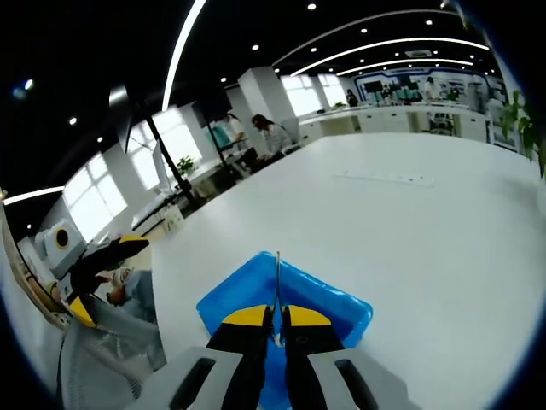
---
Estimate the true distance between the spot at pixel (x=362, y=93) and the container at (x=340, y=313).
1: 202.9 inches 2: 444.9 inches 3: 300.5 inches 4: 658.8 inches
3
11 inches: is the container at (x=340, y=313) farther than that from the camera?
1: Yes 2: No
2
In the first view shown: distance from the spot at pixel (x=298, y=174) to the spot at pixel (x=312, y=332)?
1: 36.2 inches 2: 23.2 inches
2
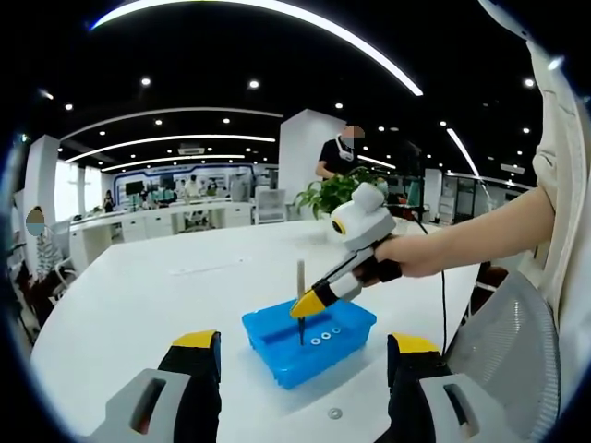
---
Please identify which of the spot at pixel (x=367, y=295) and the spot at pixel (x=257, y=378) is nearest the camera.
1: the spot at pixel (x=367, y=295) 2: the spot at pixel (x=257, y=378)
2
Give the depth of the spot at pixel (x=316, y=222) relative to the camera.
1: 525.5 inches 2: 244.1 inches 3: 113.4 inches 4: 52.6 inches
4
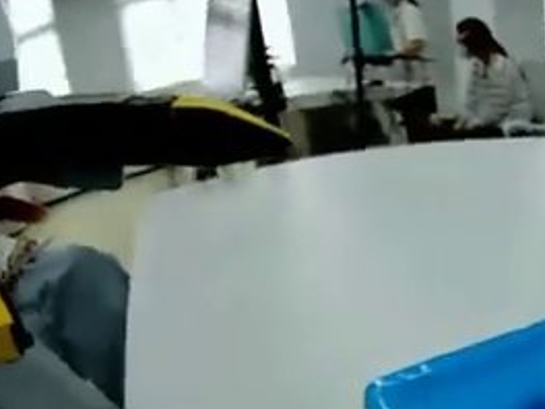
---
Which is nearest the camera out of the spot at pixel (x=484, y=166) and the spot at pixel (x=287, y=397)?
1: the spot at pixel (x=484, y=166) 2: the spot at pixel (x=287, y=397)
2
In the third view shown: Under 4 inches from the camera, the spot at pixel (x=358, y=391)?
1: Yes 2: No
2
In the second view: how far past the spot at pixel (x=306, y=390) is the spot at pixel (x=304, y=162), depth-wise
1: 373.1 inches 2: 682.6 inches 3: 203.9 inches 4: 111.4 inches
4
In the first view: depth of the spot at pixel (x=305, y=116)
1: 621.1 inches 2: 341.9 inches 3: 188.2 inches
3
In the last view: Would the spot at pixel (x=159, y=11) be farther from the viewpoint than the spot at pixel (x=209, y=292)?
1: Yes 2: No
1
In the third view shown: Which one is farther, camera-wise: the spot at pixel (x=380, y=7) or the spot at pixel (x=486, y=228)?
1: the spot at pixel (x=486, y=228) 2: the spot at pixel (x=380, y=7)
2
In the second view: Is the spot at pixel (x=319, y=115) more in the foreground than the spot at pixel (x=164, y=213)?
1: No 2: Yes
1
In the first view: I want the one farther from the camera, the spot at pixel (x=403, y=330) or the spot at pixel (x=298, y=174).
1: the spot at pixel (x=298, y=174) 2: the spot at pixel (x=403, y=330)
1
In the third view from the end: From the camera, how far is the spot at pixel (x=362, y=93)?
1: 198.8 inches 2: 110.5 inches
1
